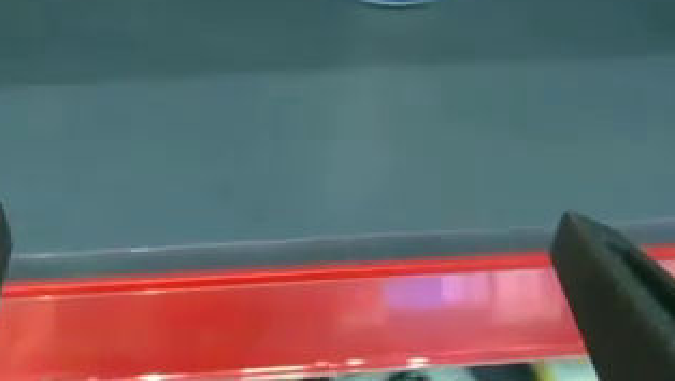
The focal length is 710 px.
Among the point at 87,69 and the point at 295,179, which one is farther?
the point at 87,69

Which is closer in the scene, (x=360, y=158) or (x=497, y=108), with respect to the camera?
(x=360, y=158)

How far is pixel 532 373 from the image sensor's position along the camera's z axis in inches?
26.91

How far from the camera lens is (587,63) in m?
0.349

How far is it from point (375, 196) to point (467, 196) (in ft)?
0.108

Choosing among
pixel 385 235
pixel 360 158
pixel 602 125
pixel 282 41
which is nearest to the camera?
pixel 385 235

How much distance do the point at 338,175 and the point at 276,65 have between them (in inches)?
3.30

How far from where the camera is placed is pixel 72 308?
0.215m

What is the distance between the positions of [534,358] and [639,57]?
6.78 inches

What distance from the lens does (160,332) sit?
8.79 inches

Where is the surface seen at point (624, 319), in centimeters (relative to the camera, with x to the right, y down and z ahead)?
(4.2, 2.0, 11.3)

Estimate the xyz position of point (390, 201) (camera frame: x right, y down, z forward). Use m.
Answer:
(0.017, 0.004, 0.257)

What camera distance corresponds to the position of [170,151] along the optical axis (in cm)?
27.1

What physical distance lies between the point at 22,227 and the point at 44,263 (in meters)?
0.020

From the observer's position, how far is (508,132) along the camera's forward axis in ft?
0.984

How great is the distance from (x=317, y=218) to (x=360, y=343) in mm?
45

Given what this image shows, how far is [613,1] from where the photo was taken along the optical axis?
40.6 centimetres

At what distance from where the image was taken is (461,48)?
1.154 ft

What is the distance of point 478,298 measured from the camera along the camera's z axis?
0.243 meters

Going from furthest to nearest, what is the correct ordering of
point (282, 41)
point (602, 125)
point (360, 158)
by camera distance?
point (282, 41), point (602, 125), point (360, 158)

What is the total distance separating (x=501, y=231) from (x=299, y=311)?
7.4 cm

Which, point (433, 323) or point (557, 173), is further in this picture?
point (557, 173)

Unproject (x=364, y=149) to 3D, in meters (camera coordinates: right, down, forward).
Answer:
(0.009, -0.015, 0.282)
